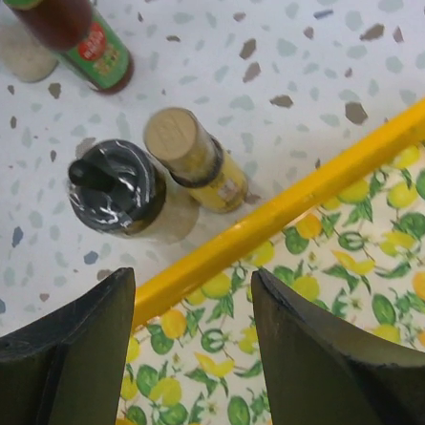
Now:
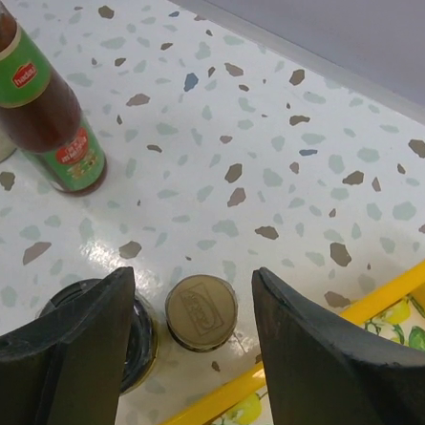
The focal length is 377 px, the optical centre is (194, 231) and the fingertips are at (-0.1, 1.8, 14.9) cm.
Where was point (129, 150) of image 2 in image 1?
[151, 44]
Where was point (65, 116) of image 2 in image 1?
[77, 12]
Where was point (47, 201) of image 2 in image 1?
[88, 103]
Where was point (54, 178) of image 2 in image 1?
[85, 76]
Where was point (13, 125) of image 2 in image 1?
[36, 27]
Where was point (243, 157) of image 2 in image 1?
[256, 31]
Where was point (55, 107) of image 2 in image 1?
[67, 3]
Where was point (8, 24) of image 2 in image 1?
out of view
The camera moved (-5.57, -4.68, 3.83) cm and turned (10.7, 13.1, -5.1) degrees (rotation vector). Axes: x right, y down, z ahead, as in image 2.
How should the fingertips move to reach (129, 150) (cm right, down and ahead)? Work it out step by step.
In image 1: (151, 44)
Lens distortion: small
Without the rotation = (151, 44) rotated by (-10.7, -13.1, 5.1) degrees = (80, 112)
Shift in x = 80 - 129 = -49 px
Pixels from centre = 80 - 194 = -114 px
Depth = (focal length * move right - pixels from centre * move ahead) / shift = (377 * (-5.57) - (-114) * 3.83) / (-49) = (-2099.89 - (-436.62)) / (-49) = -1663.27 / (-49) = 33.9 cm
Right of the camera = (x - centre x) * depth / focal length = (129 - 194) * 33.9 / 377 = -5.8 cm
Down from the camera = (y - centre y) * depth / focal length = (150 - 231) * 33.9 / 377 = -7.3 cm
Offset = (right, down, depth) - fingertips = (-5.8, -7.3, 33.9) - (-0.1, 1.8, 14.9) = (-5.7, -9.1, 19.0) cm
Would the fingertips close on that exact spot? no
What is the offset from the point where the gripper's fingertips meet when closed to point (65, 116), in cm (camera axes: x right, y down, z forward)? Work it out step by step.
In image 1: (77, 12)
Lens distortion: small
Without the rotation = (77, 12) rotated by (-10.7, -13.1, 5.1) degrees = (7, 70)
Shift in x = 7 - 65 = -58 px
Pixels from centre = 7 - 194 = -187 px
Depth = (focal length * move right - pixels from centre * move ahead) / shift = (377 * (-5.57) - (-187) * 3.83) / (-58) = (-2099.89 - (-716.21)) / (-58) = -1383.68 / (-58) = 23.9 cm
Right of the camera = (x - centre x) * depth / focal length = (65 - 194) * 23.9 / 377 = -8.2 cm
Down from the camera = (y - centre y) * depth / focal length = (116 - 231) * 23.9 / 377 = -7.3 cm
Offset = (right, down, depth) - fingertips = (-8.2, -7.3, 23.9) - (-0.1, 1.8, 14.9) = (-8.1, -9.1, 9.0) cm
Would the fingertips close on that exact spot? no
